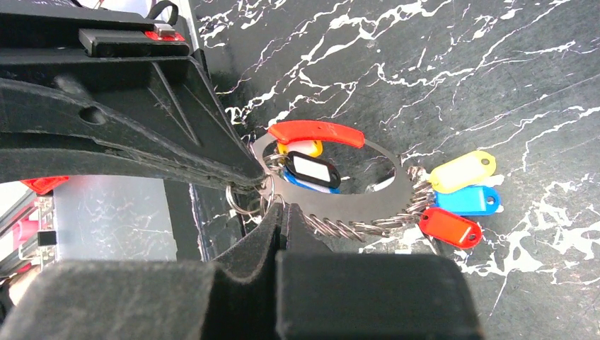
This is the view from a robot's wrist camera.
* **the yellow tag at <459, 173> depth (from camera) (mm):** 224
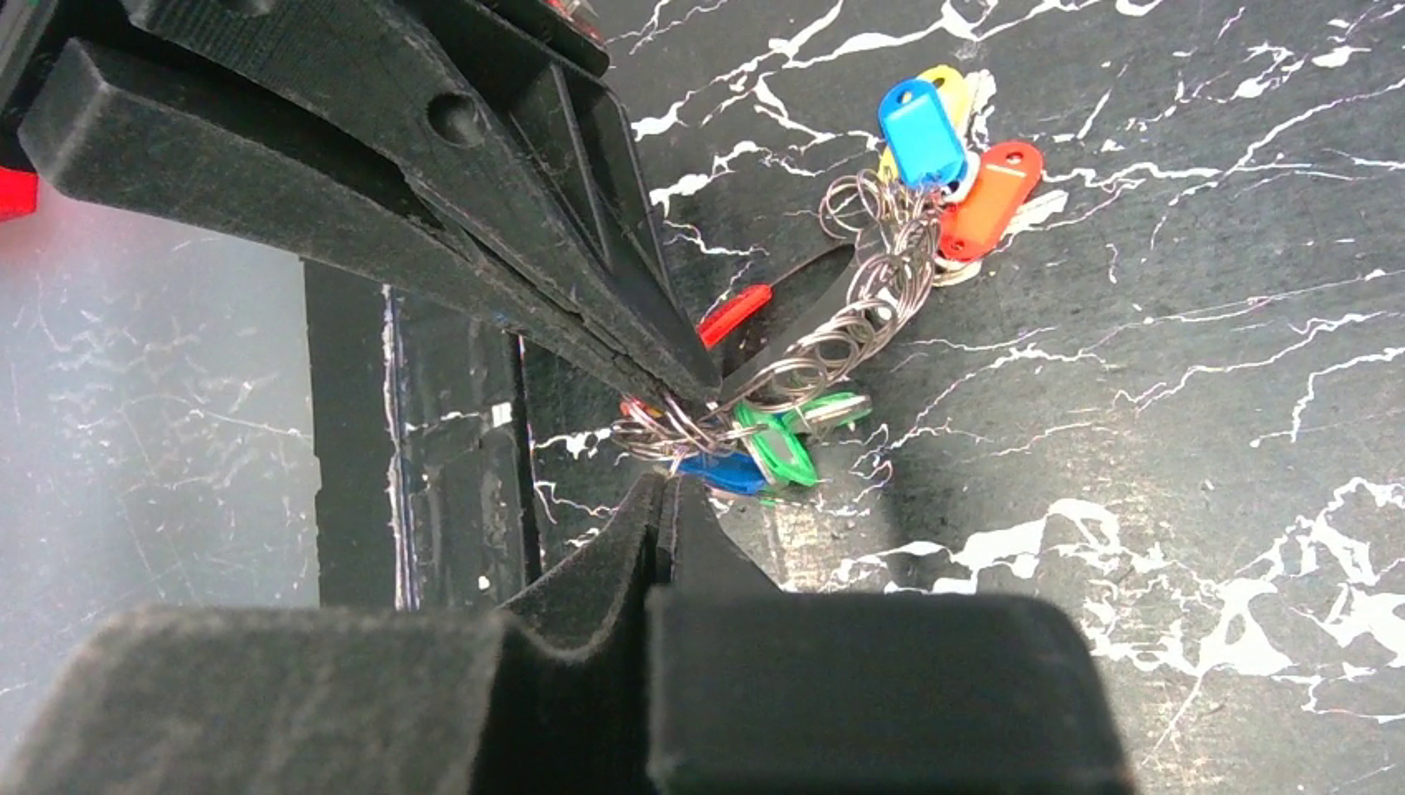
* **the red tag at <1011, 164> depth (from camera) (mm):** 248
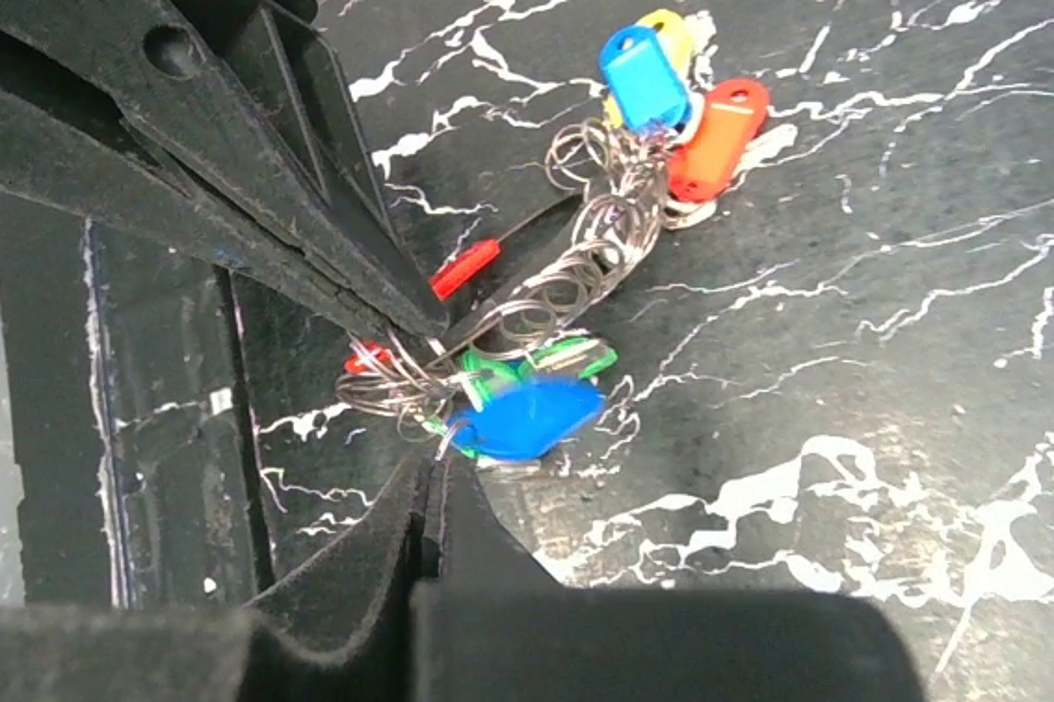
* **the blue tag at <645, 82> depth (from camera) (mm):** 277
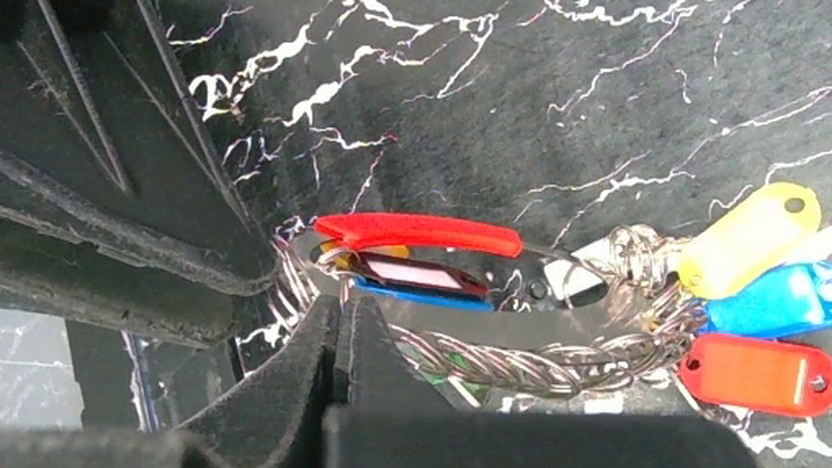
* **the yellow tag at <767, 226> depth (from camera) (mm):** 223
